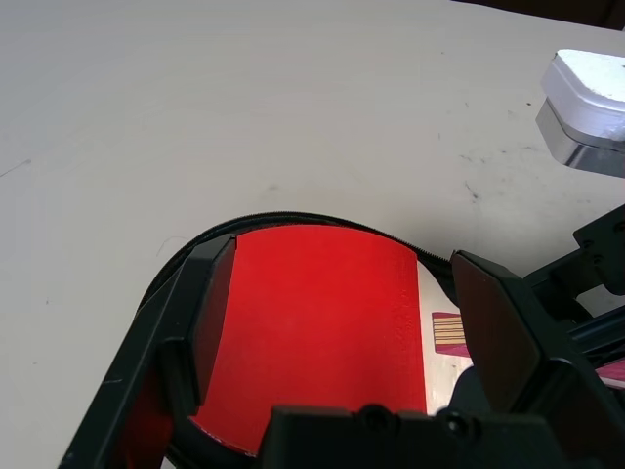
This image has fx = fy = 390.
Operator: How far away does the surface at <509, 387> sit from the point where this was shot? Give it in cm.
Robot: ~8.9 centimeters
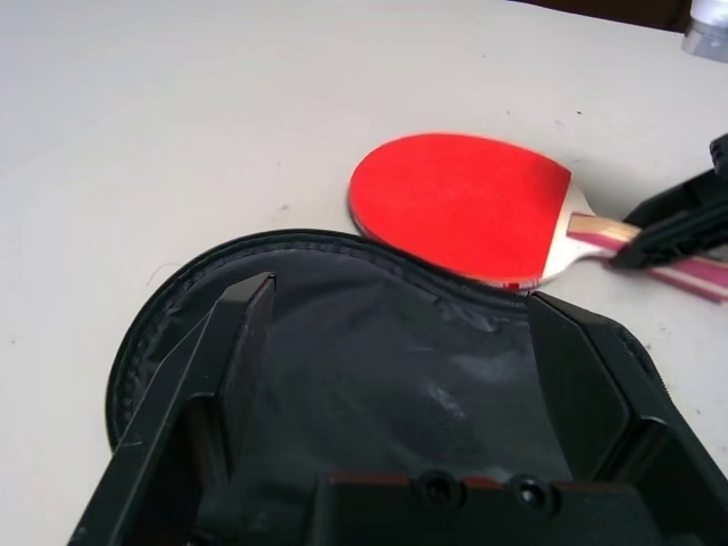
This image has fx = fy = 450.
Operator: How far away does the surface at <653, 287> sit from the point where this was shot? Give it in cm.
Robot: ~28.2 centimeters
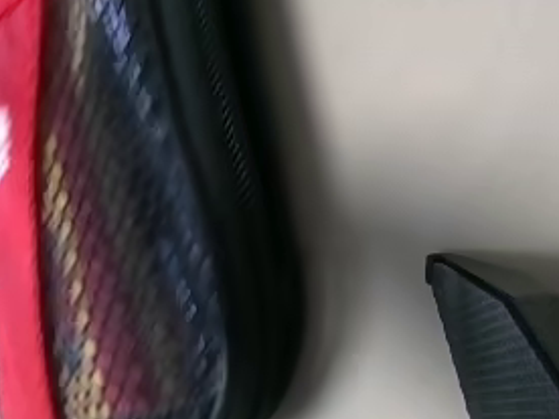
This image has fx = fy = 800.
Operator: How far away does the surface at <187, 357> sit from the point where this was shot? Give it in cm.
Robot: ~16.8 centimeters
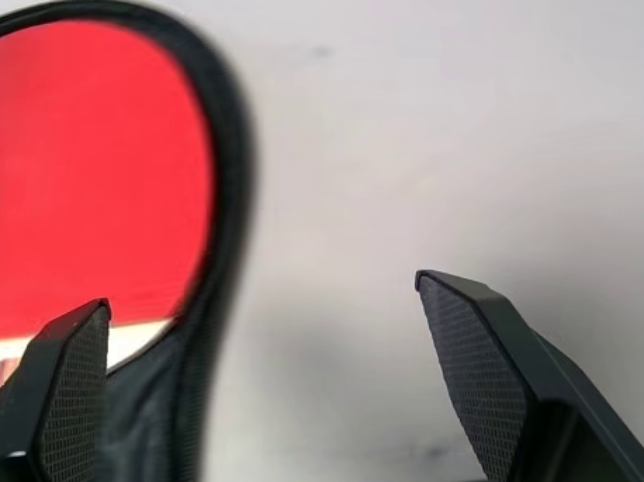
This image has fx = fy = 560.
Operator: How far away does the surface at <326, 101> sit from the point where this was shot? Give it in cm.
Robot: ~23.2 centimeters
